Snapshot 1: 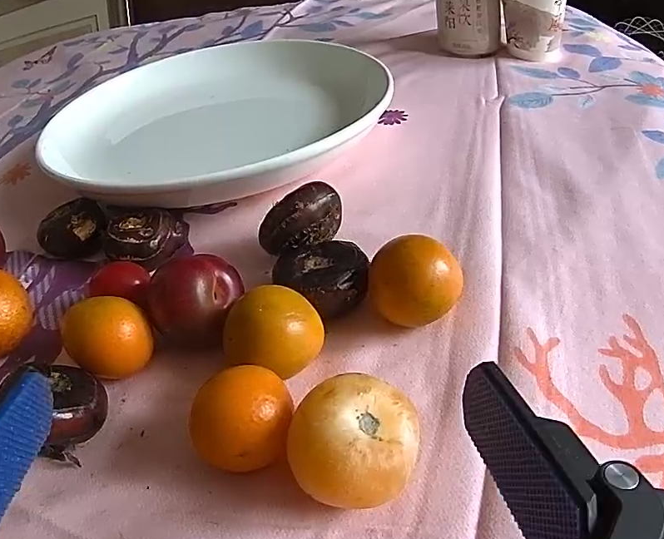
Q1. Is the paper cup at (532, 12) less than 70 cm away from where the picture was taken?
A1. yes

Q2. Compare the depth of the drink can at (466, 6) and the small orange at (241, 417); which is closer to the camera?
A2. the small orange

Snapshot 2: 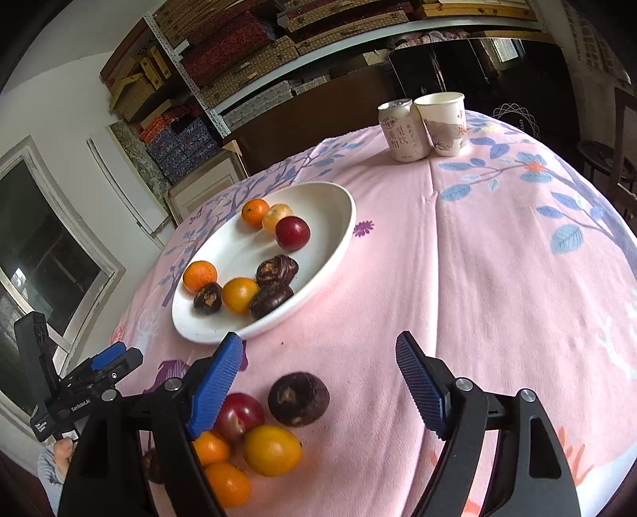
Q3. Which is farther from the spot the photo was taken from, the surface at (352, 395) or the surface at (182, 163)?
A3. the surface at (182, 163)

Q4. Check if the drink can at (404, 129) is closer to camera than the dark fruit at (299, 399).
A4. no

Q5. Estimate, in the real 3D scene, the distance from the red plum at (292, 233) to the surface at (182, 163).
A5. about 150.8 cm

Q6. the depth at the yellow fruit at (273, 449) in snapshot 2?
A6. about 11.3 cm

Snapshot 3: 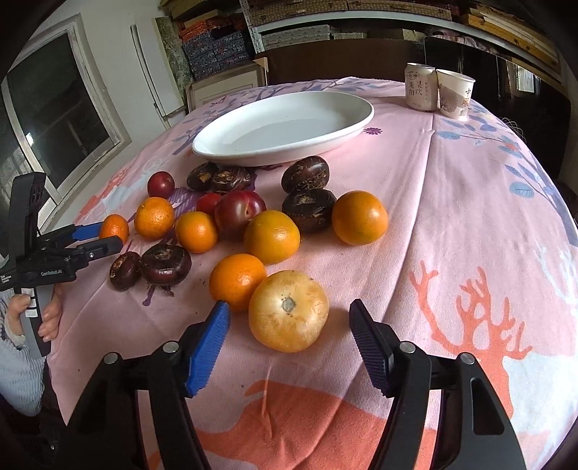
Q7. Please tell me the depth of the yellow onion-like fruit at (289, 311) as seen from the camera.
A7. about 10.1 cm

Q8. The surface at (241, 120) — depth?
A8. about 34.2 cm

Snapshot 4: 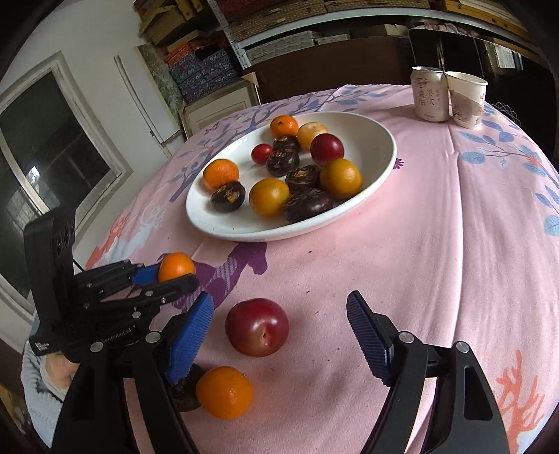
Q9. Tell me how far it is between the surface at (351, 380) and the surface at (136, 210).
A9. about 47.6 cm

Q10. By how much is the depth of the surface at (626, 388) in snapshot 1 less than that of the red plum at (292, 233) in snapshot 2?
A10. 8.6 cm

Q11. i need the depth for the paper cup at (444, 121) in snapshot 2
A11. about 24.4 cm

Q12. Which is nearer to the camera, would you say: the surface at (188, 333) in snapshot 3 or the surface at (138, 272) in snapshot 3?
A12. the surface at (188, 333) in snapshot 3

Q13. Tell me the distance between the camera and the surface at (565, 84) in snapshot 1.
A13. about 37.5 cm

